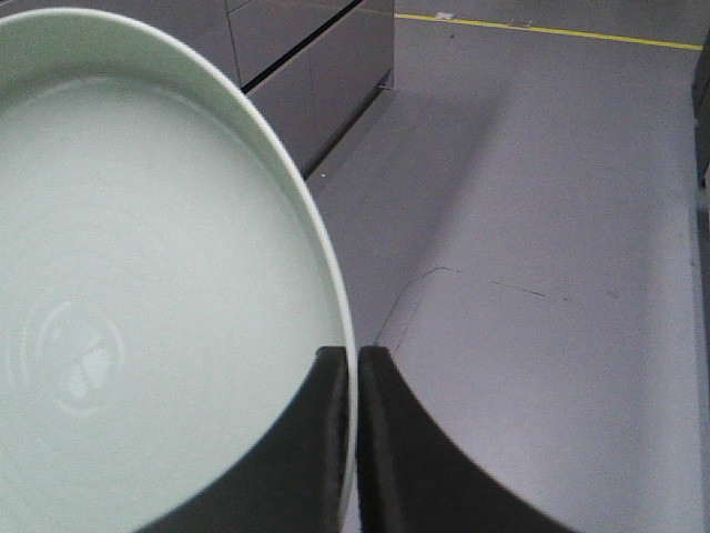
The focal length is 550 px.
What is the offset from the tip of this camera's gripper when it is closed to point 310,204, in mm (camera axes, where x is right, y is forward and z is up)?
(-10, 8, 40)

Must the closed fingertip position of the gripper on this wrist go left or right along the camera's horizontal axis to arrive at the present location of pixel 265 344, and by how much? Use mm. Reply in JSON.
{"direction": "left", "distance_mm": 24}

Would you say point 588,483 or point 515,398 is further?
point 515,398

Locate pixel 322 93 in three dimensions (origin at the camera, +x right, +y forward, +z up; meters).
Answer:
(-0.109, 1.893, 0.537)

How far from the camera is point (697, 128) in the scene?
7.045ft

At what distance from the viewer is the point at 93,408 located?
0.160 metres

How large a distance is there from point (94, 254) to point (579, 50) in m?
3.140

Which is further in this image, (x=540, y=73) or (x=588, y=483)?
(x=540, y=73)

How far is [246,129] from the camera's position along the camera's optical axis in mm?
141

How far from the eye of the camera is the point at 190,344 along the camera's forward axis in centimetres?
15.5

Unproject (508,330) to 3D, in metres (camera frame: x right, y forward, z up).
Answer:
(0.406, 1.444, -0.213)

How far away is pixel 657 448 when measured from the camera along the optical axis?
1.184m

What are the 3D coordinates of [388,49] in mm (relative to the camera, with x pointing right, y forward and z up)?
(152, 2403, 874)

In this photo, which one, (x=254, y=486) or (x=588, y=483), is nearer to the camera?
(x=254, y=486)

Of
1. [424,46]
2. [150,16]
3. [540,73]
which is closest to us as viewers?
[150,16]

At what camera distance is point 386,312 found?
4.930 ft

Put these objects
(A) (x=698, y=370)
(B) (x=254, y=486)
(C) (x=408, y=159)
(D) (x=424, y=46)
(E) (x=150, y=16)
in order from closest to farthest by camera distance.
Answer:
(B) (x=254, y=486) < (E) (x=150, y=16) < (A) (x=698, y=370) < (C) (x=408, y=159) < (D) (x=424, y=46)

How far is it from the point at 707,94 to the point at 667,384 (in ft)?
4.534

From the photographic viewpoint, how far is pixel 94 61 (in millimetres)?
154

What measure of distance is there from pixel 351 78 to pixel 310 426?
2122mm

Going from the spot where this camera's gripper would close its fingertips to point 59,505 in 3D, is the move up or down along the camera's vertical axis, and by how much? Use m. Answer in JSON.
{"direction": "down", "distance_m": 0.041}

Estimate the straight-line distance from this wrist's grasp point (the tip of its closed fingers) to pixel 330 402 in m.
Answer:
0.031

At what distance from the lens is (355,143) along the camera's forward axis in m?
2.206

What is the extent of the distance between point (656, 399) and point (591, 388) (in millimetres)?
140

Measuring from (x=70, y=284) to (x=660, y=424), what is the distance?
1363mm

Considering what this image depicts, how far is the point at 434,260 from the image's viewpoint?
1661 mm

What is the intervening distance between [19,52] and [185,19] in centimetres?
115.3
